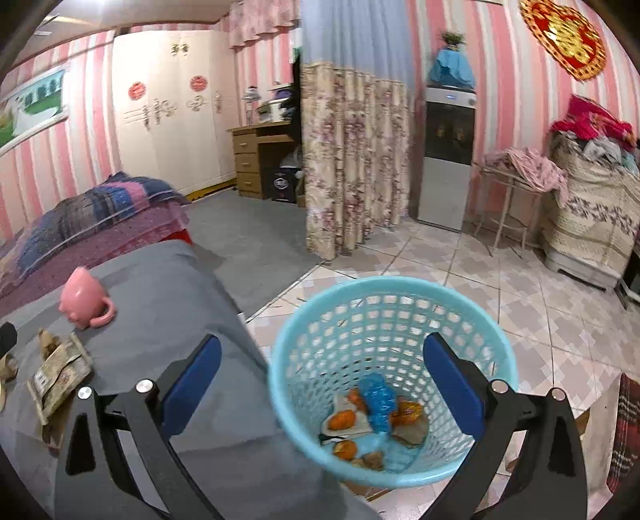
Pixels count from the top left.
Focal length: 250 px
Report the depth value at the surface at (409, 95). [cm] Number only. 129.8
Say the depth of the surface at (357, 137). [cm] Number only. 103.4
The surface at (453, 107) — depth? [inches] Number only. 47.1
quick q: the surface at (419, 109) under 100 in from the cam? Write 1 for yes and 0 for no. 1
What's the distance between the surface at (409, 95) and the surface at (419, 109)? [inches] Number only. 12.3
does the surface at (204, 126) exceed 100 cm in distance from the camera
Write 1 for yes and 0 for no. 1
